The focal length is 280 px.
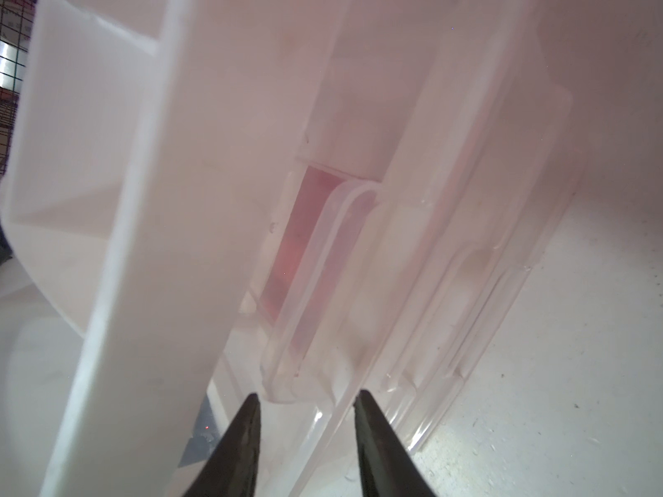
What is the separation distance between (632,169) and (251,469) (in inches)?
9.48

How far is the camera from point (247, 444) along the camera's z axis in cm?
7.3

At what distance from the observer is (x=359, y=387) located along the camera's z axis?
0.118 m

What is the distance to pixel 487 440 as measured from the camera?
0.198 m

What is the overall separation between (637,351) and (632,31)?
0.179 m

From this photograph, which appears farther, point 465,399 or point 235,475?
point 465,399

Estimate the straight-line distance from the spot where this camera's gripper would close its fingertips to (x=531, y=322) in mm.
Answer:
169

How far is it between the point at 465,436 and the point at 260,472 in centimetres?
15.0

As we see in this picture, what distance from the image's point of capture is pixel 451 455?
0.211 meters

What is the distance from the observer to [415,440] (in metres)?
0.229

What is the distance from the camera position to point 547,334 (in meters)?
0.188

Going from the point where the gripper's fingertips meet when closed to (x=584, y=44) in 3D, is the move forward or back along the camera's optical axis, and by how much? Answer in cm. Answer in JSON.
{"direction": "forward", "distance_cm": 10.8}

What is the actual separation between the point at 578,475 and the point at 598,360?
60mm

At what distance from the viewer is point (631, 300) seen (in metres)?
0.167

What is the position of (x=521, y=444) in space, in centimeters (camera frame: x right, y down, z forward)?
(11.8, 11.5, 18.6)

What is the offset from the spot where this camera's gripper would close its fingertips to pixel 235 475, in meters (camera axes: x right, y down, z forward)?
(-0.015, -0.001, -0.032)

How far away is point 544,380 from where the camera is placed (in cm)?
18.4

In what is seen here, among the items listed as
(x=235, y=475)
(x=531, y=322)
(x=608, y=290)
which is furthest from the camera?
(x=531, y=322)

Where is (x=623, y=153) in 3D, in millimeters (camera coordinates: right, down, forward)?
(171, -52, 180)

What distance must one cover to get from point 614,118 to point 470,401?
19.3 cm

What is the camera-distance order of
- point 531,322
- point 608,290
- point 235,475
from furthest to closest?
point 531,322, point 608,290, point 235,475

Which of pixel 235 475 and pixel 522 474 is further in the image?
pixel 522 474

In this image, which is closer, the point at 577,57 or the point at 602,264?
the point at 602,264

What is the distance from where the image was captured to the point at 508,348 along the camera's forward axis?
200mm

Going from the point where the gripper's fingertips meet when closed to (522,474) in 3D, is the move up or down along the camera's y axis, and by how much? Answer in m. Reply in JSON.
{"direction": "down", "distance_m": 0.080}

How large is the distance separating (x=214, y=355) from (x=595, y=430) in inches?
8.27

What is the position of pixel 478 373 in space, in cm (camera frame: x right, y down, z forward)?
(10.4, 8.3, 20.9)
